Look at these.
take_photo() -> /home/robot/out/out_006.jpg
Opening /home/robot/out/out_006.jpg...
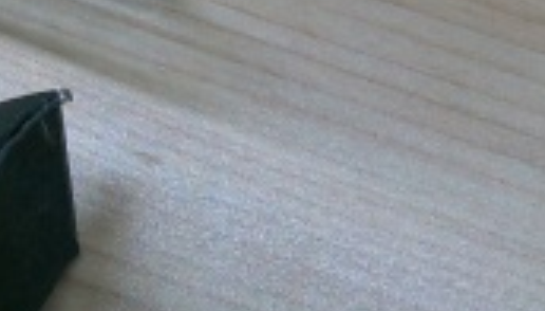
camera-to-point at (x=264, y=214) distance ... 10.2 centimetres.
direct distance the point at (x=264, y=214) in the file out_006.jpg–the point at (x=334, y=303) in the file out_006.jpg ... 1.6 centimetres.
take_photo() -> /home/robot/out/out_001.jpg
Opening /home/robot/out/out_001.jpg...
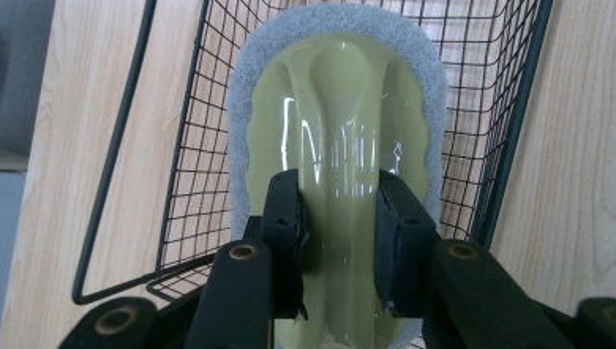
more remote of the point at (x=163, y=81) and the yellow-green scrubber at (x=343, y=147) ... The point at (x=163, y=81).
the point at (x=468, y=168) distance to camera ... 19.4 centimetres.
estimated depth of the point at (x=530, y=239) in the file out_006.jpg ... 9.8 centimetres.
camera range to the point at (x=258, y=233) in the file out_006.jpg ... 10.1 centimetres.
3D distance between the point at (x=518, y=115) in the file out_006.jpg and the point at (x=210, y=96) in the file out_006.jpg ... 4.8 centimetres.
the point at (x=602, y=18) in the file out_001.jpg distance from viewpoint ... 17.5 centimetres.
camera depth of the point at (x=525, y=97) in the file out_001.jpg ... 11.3 centimetres.
